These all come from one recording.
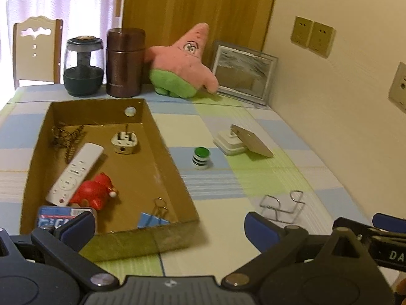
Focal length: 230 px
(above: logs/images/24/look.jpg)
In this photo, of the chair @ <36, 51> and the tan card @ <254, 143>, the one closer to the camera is the tan card.
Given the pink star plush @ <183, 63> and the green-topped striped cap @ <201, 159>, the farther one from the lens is the pink star plush.
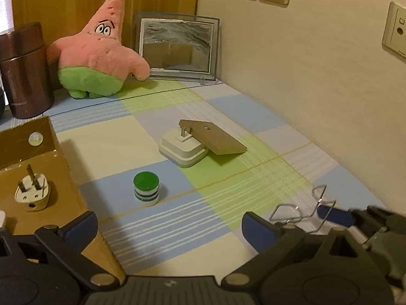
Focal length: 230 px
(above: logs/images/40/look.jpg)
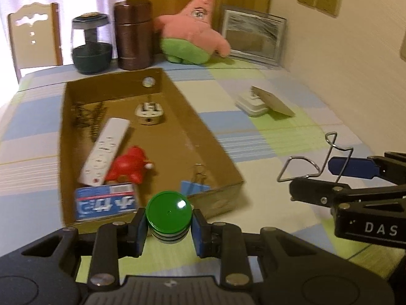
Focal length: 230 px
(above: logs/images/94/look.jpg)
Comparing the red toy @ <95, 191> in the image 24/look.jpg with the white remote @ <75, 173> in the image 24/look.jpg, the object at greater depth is the white remote.
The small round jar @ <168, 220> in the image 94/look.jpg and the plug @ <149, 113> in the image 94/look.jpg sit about 0.319 m from each other.
